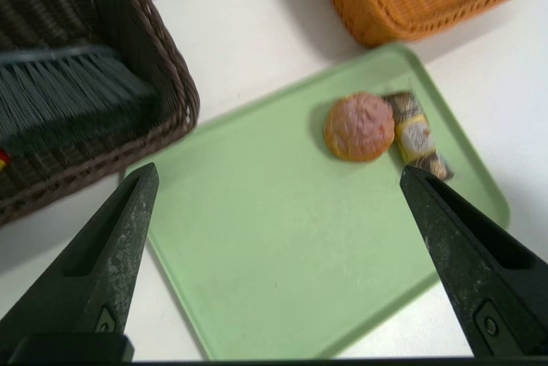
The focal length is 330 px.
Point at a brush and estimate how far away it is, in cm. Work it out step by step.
Pixel: (50, 98)
Edge pixels: (41, 49), (49, 149)
Span in the image = sqrt((49 - 41)**2 + (149 - 49)**2) = 100 px
Actual span ~ 8.0 cm
Distance = focal length * actual span / span in the image = 330 * 8.0 / 100 = 26.4 cm
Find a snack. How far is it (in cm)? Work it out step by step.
Pixel: (359, 126)
Edge pixels: (324, 126), (394, 126)
Span in the image = 394 - 324 = 70 px
Actual span ~ 7.0 cm
Distance = focal length * actual span / span in the image = 330 * 7.0 / 70 = 33.0 cm
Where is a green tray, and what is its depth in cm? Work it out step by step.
Pixel: (284, 237)
Edge pixels: (265, 98), (378, 322)
Span in the image = sqrt((378 - 265)**2 + (322 - 98)**2) = 251 px
Actual span ~ 26.9 cm
Distance = focal length * actual span / span in the image = 330 * 26.9 / 251 = 35.4 cm
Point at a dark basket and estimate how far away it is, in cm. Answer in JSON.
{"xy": [11, 24], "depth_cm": 28.7}
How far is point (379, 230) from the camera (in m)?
0.362
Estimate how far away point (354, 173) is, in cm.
37.1
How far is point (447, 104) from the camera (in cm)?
40.1
